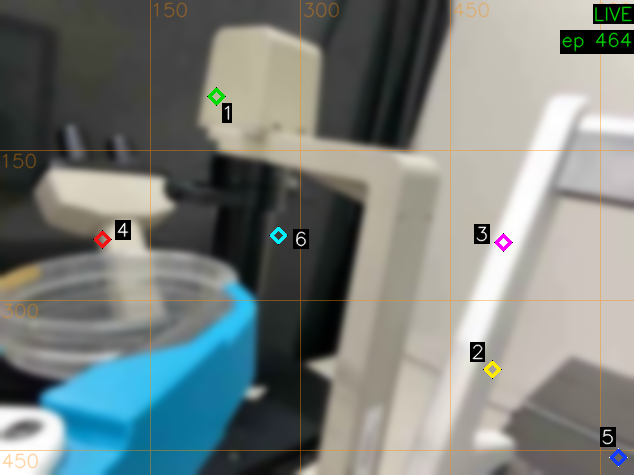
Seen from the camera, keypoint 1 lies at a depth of 0.360 m.
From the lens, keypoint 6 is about 1.013 m away.
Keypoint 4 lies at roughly 0.478 m from the camera.
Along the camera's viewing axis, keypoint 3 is 0.325 m out.
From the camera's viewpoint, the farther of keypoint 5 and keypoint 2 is keypoint 5.
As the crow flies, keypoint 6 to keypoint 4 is 0.549 m.
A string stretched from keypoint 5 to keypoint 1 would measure 0.450 m.
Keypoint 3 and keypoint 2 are 0.084 m apart.
